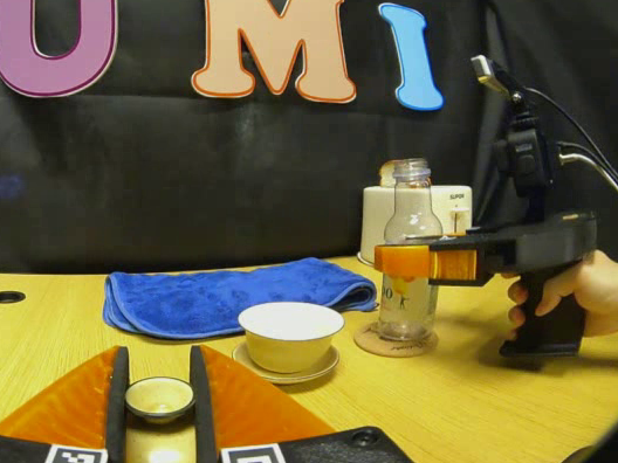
From the lens, the blue towel at pixel (232, 296) is about 42 centimeters away.
The camera's distance to the teacup at pixel (289, 334) comes out to 27 centimeters.
The spot at (304, 298) has a depth from the camera of 44 centimeters.
